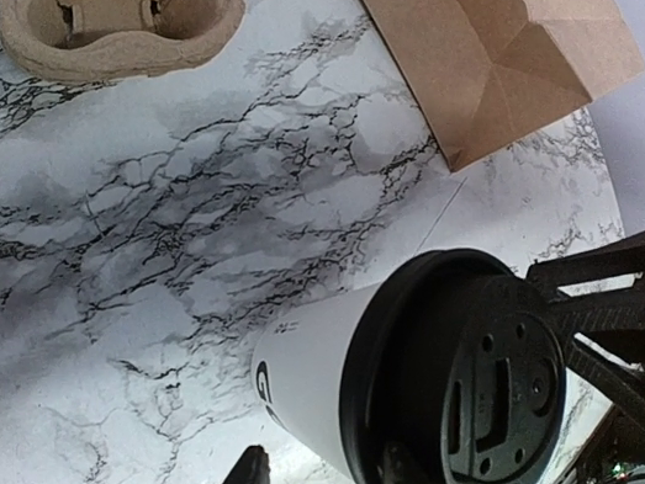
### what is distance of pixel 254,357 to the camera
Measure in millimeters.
Looks like 188 millimeters.

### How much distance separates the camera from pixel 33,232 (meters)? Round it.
Somewhere near 0.15 meters.

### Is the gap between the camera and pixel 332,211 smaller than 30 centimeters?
Yes.

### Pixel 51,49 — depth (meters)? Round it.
Somewhere near 0.12 meters.

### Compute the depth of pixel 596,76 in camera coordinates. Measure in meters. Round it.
0.20 meters or so.

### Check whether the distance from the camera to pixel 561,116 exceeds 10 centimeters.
Yes.

